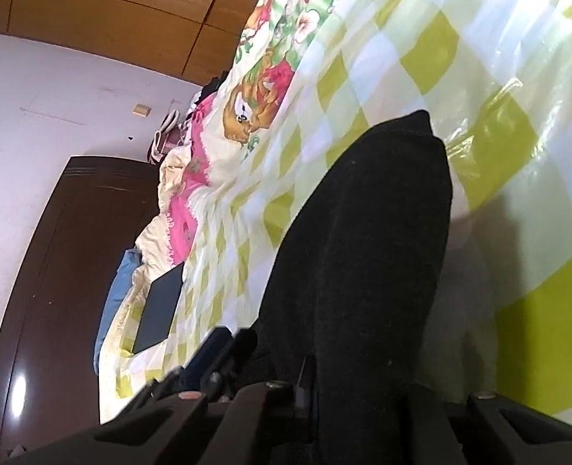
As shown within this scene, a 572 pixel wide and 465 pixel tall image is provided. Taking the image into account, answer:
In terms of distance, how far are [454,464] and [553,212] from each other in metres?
0.126

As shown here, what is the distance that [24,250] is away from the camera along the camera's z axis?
1338 mm

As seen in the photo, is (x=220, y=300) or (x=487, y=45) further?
(x=220, y=300)

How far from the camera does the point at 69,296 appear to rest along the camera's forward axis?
122.2 cm

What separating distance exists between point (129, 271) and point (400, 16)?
3.427 feet

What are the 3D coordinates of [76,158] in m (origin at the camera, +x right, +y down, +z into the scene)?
(-0.974, -0.361, 1.648)

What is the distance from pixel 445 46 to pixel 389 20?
0.111 m

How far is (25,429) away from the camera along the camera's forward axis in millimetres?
902

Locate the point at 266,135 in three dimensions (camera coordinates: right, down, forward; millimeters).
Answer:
(-34, -162, 648)

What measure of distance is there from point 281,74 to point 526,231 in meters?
0.554

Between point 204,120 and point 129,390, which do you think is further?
point 204,120

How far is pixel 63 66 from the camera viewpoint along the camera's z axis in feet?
6.812

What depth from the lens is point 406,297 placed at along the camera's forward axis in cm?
9.7

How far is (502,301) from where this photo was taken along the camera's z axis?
148 mm

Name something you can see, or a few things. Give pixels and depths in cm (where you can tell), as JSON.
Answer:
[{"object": "black pants", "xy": [363, 244]}, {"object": "dark headboard", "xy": [43, 287], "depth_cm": 122.1}]

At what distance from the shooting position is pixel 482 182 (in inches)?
7.26

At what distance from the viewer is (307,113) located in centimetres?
46.0

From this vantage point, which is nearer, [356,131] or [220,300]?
[356,131]
